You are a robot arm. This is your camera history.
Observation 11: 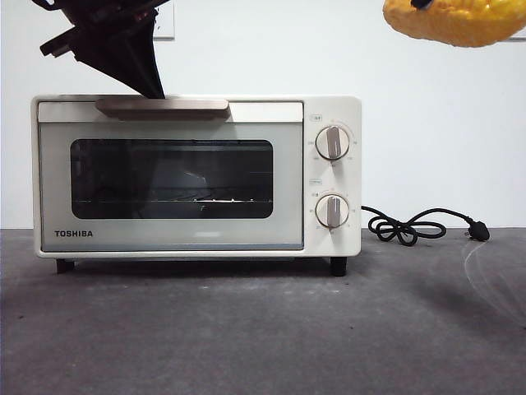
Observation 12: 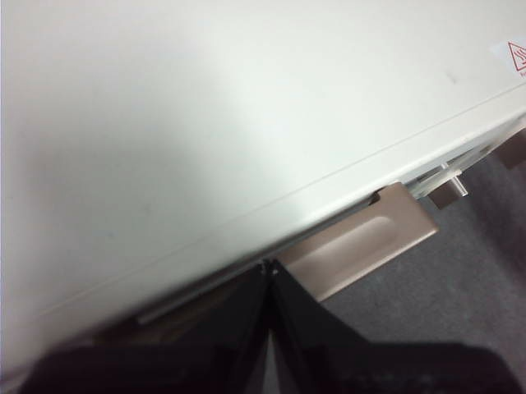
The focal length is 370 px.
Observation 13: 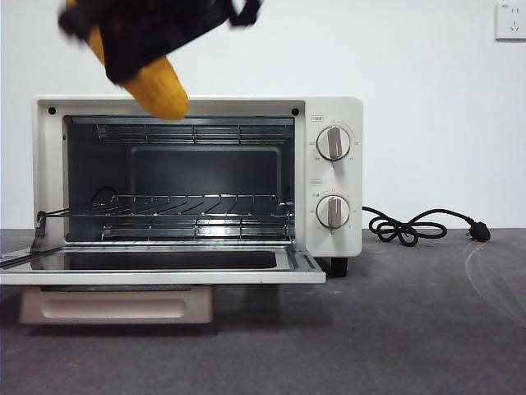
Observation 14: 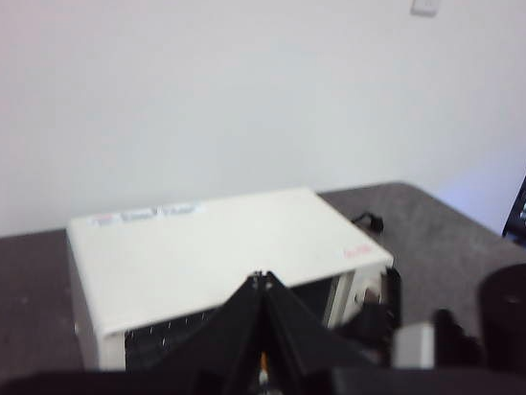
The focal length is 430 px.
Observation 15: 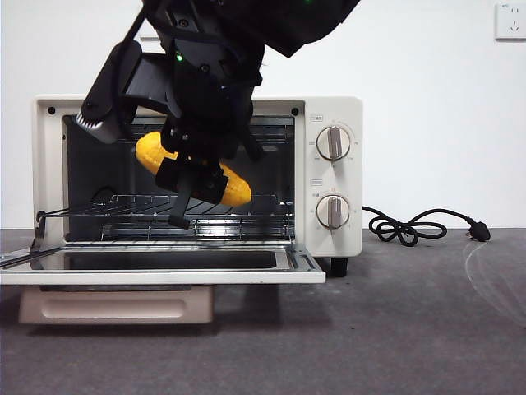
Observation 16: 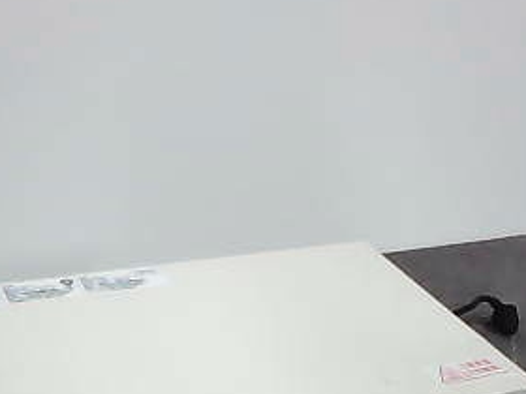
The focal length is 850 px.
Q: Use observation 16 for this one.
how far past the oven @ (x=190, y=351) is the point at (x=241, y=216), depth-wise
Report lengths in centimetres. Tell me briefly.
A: I'd say 49.7 cm.
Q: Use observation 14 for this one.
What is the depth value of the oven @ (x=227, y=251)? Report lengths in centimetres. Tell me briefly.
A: It's roughly 52.0 cm from the lens.
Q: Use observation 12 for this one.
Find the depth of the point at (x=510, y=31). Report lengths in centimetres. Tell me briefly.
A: It's about 20.1 cm away.
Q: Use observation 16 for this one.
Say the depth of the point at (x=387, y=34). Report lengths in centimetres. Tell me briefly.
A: The depth is 99.6 cm.
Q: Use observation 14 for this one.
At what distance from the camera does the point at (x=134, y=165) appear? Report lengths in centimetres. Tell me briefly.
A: It's about 87.4 cm away.
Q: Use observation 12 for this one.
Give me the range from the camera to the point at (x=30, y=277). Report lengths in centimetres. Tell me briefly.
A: 12.2 cm, roughly.
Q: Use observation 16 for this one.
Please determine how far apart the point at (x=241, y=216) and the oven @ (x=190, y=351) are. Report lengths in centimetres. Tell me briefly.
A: Estimated: 50.2 cm.
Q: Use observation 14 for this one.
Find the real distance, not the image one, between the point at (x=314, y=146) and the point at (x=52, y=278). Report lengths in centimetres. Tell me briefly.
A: Roughly 64.3 cm in a straight line.
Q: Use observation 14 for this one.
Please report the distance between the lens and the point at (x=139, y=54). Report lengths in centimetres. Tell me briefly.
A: The depth is 77.6 cm.
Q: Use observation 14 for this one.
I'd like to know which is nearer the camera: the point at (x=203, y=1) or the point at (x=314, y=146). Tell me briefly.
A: The point at (x=203, y=1) is nearer.
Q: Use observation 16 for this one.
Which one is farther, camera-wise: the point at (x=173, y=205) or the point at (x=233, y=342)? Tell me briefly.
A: It's the point at (x=173, y=205).
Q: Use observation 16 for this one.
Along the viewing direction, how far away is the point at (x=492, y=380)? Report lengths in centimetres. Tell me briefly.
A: Depth: 53.9 cm.
